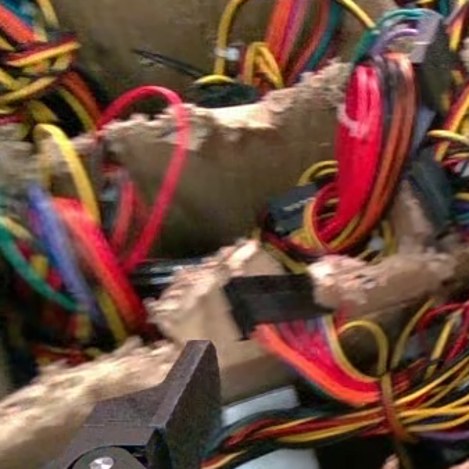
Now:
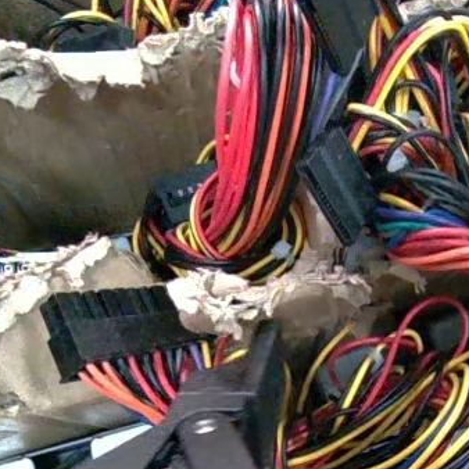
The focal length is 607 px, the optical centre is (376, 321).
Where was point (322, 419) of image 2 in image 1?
[417, 369]
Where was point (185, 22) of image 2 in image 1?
[293, 79]
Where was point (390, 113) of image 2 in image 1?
[462, 134]
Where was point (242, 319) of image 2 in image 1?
[364, 288]
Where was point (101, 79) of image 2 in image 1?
[245, 125]
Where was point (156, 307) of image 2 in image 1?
[296, 287]
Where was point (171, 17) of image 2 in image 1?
[281, 75]
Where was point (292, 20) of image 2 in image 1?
[400, 77]
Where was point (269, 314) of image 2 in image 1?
[383, 284]
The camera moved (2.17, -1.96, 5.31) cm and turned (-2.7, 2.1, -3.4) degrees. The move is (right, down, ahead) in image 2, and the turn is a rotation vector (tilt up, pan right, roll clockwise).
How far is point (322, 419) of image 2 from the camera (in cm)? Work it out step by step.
In image 1: (417, 369)
Lens distortion: small
Without the rotation = (417, 369) rotated by (2.7, -2.1, 3.4) degrees = (393, 342)
Shift in y = 342 - 419 = -77 px
Pixels from centre = 342 - 321 = 21 px
Depth = (focal length × move down - pixels from centre × move ahead) / shift = (607 × (-1.96) - 21 × 5.31) / (-77) = (-1189.72 - 111.51) / (-77) = -1301.23 / (-77) = 16.9 cm
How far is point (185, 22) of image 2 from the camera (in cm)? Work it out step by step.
In image 1: (293, 79)
Lens distortion: small
Without the rotation = (293, 79) rotated by (2.7, -2.1, 3.4) degrees = (284, 38)
Shift in x = 284 - 185 = 99 px
Pixels from centre = 284 - 376 = -92 px
Depth = (focal length × move right - pixels from centre × move ahead) / shift = (607 × 2.17 - (-92) × 5.31) / 99 = (1317.19 - (-488.52)) / 99 = 1805.71 / 99 = 18.2 cm
